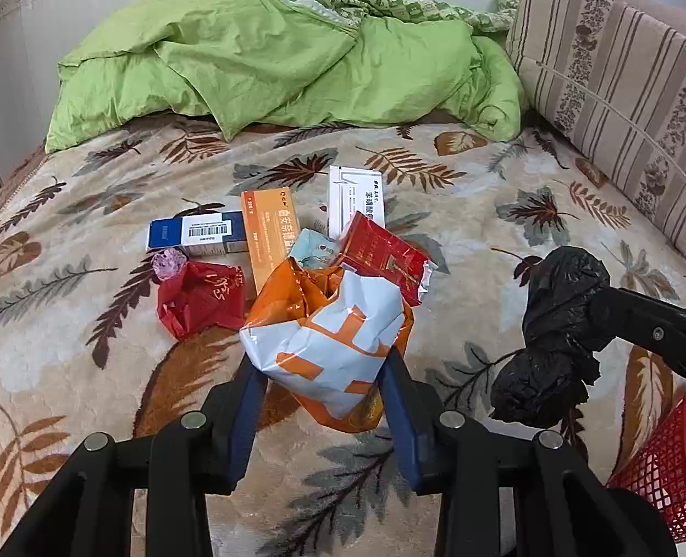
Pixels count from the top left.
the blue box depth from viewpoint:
289 mm
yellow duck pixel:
not in the image
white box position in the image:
x=358, y=199
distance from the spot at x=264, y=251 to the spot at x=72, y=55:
798 mm
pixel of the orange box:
x=270, y=237
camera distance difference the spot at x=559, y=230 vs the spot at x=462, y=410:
174 mm
